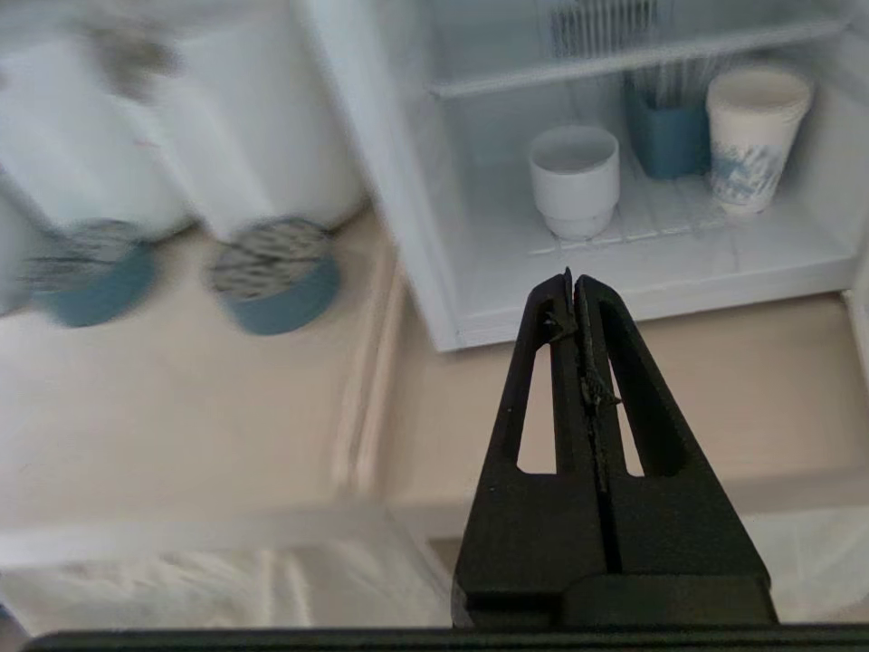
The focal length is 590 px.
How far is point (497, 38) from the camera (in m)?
0.49
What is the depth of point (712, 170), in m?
0.48
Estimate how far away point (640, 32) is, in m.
0.50
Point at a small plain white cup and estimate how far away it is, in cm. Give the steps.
Location: (574, 180)
Opposite edges: (573, 125), (576, 240)
Size in pixels = sqrt((576 - 573)^2 + (240 - 125)^2) = 115 px
Physical size ≈ 9.4 cm
Depth = focal length * physical size / size in pixels = 590 * 9.4 / 115 = 48.2 cm
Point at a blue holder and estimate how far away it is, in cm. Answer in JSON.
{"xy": [667, 136], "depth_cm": 49.4}
